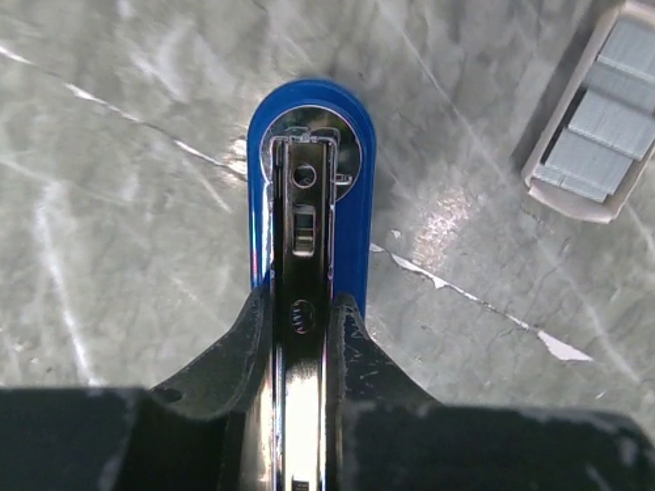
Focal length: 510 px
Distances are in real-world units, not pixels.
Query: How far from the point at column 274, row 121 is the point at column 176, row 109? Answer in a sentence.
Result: The straight-line distance between the point at column 176, row 109 and the point at column 274, row 121 is 47 mm.
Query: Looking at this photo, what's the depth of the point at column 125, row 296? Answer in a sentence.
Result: In camera coordinates, the point at column 125, row 296 has a depth of 197 mm.
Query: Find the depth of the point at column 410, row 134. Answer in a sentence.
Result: In this image, the depth of the point at column 410, row 134 is roughly 169 mm.
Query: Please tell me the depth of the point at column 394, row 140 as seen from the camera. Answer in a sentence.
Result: The camera is separated from the point at column 394, row 140 by 170 mm.
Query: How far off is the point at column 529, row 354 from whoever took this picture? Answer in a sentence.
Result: Seen from the camera, the point at column 529, row 354 lies at a depth of 194 mm.
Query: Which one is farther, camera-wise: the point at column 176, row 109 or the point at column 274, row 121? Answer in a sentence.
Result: Seen from the camera, of the point at column 176, row 109 and the point at column 274, row 121 the further one is the point at column 176, row 109.
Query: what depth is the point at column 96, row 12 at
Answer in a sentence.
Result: The depth at the point at column 96, row 12 is 163 mm.
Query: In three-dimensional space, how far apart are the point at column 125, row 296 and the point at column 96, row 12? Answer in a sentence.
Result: In the real scene, the point at column 125, row 296 and the point at column 96, row 12 are separated by 100 mm, point to point.
